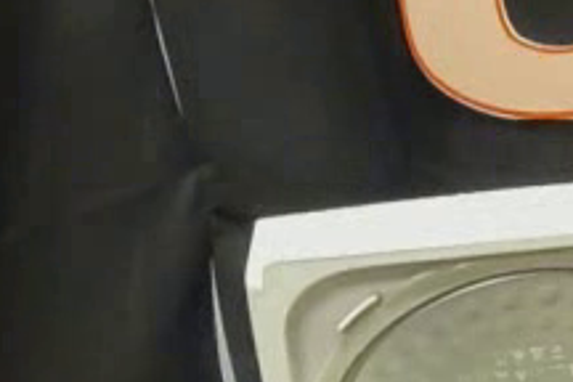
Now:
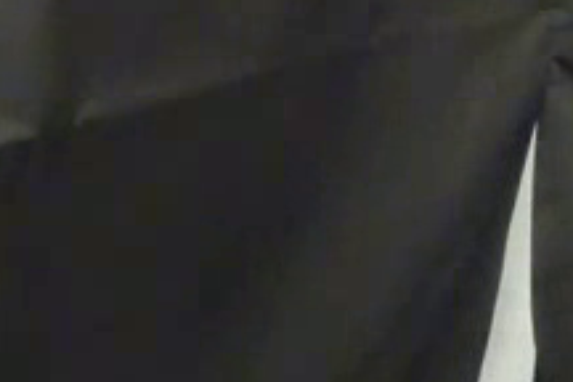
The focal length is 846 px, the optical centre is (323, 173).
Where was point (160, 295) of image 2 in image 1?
out of view
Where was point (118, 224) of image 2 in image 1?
out of view
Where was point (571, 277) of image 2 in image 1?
out of view
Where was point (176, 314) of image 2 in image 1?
out of view
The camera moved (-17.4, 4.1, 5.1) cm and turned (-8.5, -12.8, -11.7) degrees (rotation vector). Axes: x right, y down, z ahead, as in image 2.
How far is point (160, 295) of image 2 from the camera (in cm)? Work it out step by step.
Match in image 1: out of view, so can't triangulate
Estimated depth ~ 61.1 cm
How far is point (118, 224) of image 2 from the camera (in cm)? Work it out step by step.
Match in image 1: out of view, so can't triangulate
Estimated depth ~ 55.7 cm
